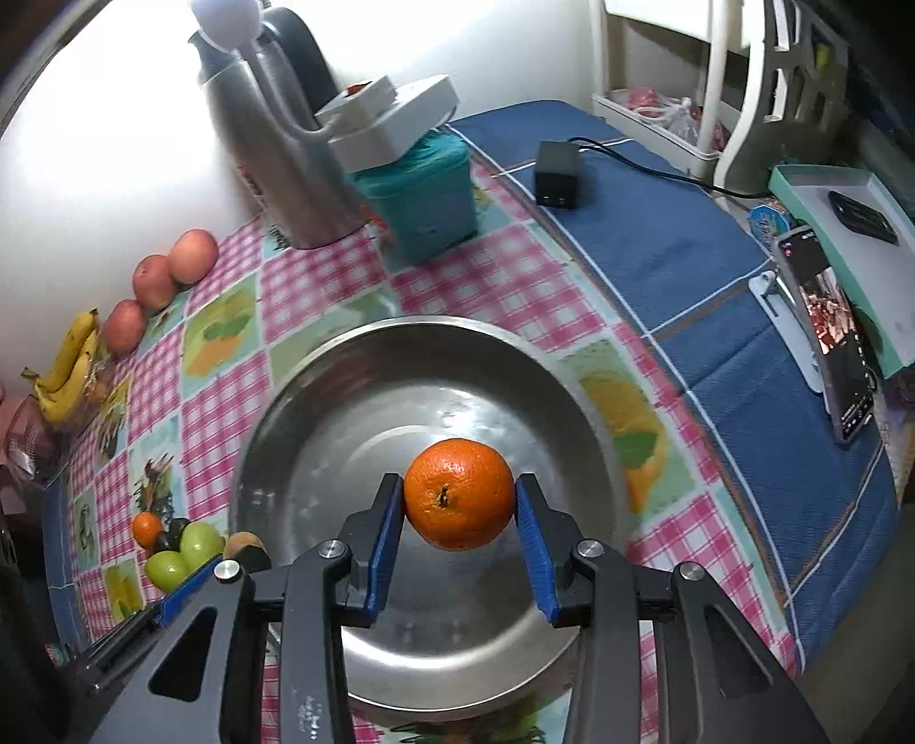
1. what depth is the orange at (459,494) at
approximately 10.1cm
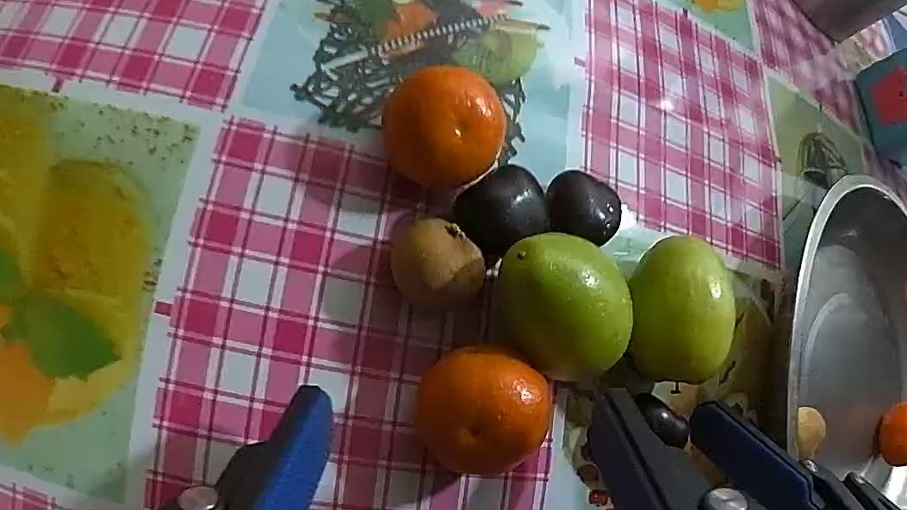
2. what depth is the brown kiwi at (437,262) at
approximately 13.7cm
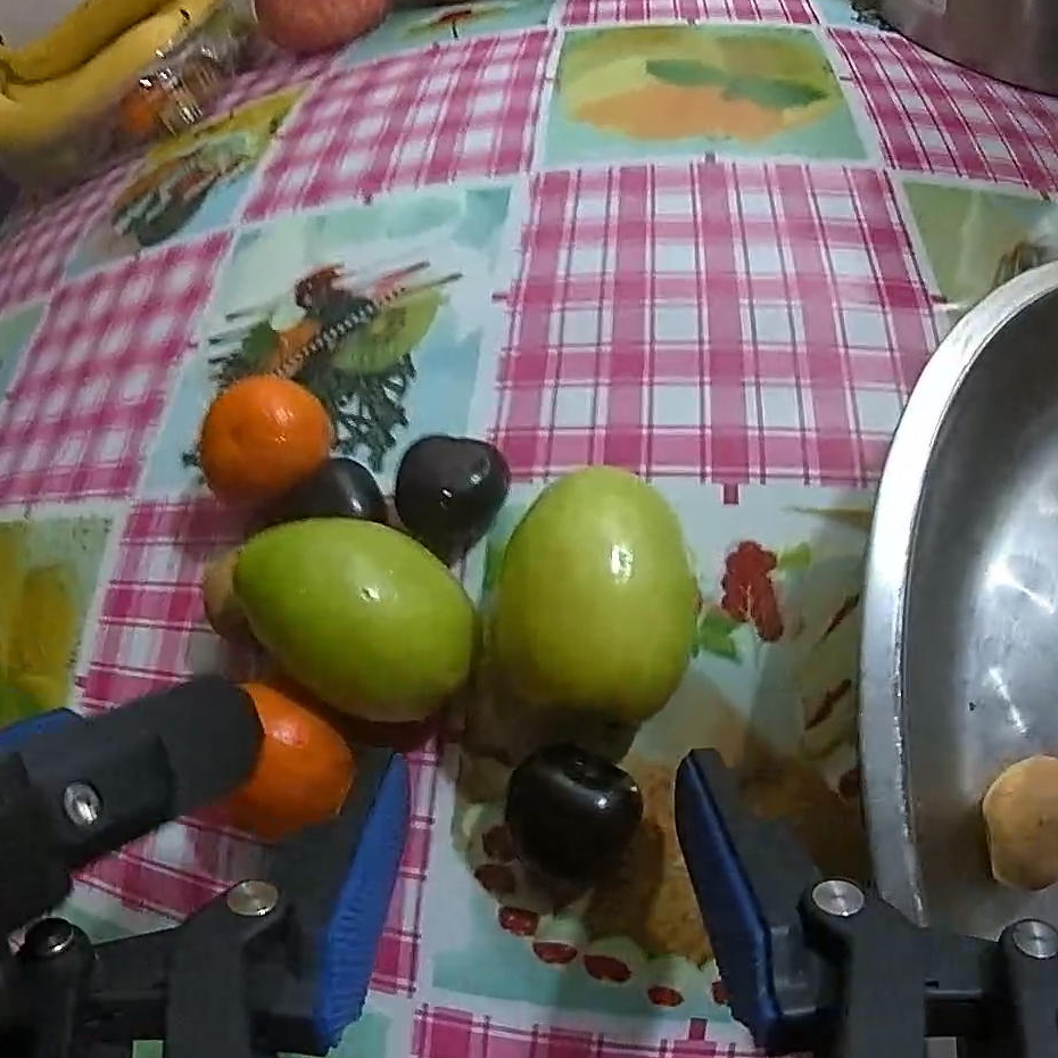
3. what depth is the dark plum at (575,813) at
approximately 12.1cm
